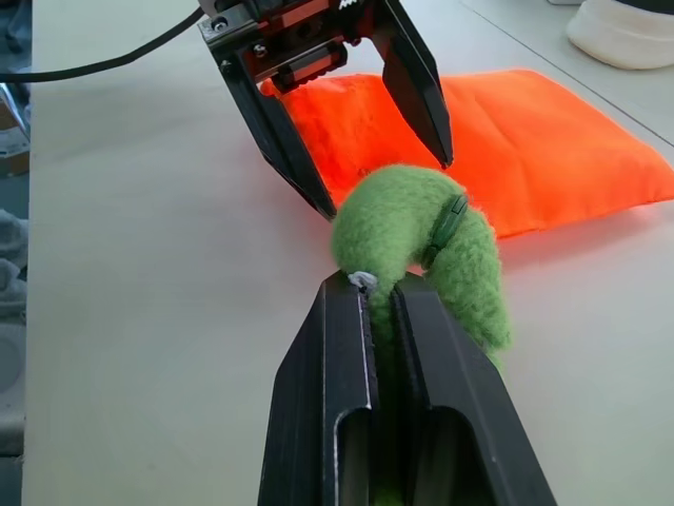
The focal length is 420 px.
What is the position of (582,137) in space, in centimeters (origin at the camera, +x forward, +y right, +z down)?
(22.4, 13.6, -6.2)

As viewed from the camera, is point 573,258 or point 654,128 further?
point 654,128

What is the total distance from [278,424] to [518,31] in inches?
17.51

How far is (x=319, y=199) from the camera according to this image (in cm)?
15.0

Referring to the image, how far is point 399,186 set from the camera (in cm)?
9.8

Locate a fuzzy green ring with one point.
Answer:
(421, 253)

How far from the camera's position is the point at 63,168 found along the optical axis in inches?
9.75

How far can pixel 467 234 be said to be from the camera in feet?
0.323

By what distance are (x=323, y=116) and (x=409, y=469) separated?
7.04 inches

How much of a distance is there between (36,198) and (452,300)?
24.0cm

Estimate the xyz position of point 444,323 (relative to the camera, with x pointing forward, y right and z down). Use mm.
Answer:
(69, 19, 12)

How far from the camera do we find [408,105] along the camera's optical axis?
0.183 metres

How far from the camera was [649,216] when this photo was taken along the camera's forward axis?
0.229 metres

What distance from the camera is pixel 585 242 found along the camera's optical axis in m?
0.215

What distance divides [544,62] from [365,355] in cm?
38.2

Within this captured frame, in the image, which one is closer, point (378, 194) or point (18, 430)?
point (378, 194)

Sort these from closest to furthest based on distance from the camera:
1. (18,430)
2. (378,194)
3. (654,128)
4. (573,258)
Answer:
(378,194) → (18,430) → (573,258) → (654,128)

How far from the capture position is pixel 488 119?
8.94 inches
